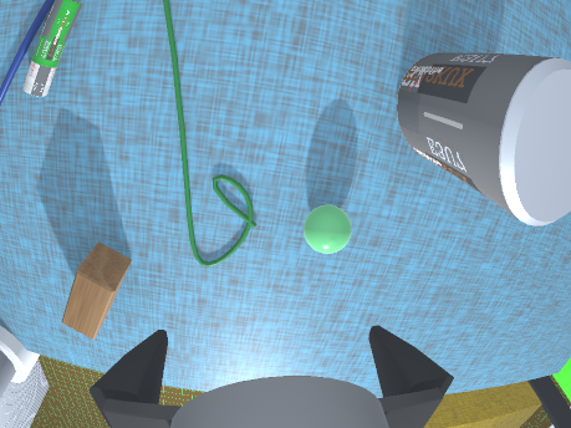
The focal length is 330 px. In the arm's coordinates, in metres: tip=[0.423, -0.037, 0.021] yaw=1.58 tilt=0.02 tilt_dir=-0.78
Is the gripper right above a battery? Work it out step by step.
Battery: at (51, 46)
Where the gripper would land: (263, 234)
Error right in the picture ≈ -0.130 m
Error up in the picture ≈ 0.137 m
Picture right, in the arm's axes = (cos(yaw), sin(yaw)) = (cos(1.58), sin(1.58)) = (-0.009, 1.000)
Picture up, in the arm's axes = (-sin(yaw), cos(yaw)) = (-1.000, -0.009)
Move = error right * picture right + error up * picture up = -0.130 * (-0.009, 1.000) + 0.137 * (-1.000, -0.009) = (-0.136, -0.131) m
Goal = tip + move = (0.423, -0.037) + (-0.136, -0.131) = (0.287, -0.168) m
Length of the move = sqrt((-0.136)^2 + (-0.131)^2) = 0.189 m
Lined up (within 0.02 m)? 0.189 >= 0.02, so no
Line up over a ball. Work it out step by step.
Ball: at (327, 229)
Where the gripper would land: (263, 234)
Error right in the picture ≈ 0.037 m
Error up in the picture ≈ 0.019 m
Picture right, in the arm's axes = (cos(yaw), sin(yaw)) = (cos(1.58), sin(1.58)) = (-0.009, 1.000)
Picture up, in the arm's axes = (-sin(yaw), cos(yaw)) = (-1.000, -0.009)
Move = error right * picture right + error up * picture up = 0.037 * (-0.009, 1.000) + 0.019 * (-1.000, -0.009) = (-0.019, 0.037) m
Goal = tip + move = (0.423, -0.037) + (-0.019, 0.037) = (0.404, 0.000) m
Length of the move = sqrt((-0.019)^2 + 0.037^2) = 0.042 m
Lined up already (within 0.02 m)? 0.042 >= 0.02, so no
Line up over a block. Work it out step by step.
Block: at (95, 289)
Where the gripper would land: (263, 234)
Error right in the picture ≈ -0.113 m
Error up in the picture ≈ -0.020 m
Picture right, in the arm's axes = (cos(yaw), sin(yaw)) = (cos(1.58), sin(1.58)) = (-0.009, 1.000)
Picture up, in the arm's axes = (-sin(yaw), cos(yaw)) = (-1.000, -0.009)
Move = error right * picture right + error up * picture up = -0.113 * (-0.009, 1.000) + (-0.020) * (-1.000, -0.009) = (0.021, -0.113) m
Goal = tip + move = (0.423, -0.037) + (0.021, -0.113) = (0.444, -0.150) m
Length of the move = sqrt(0.021^2 + (-0.113)^2) = 0.115 m
Lined up already (within 0.02 m)? 0.115 >= 0.02, so no
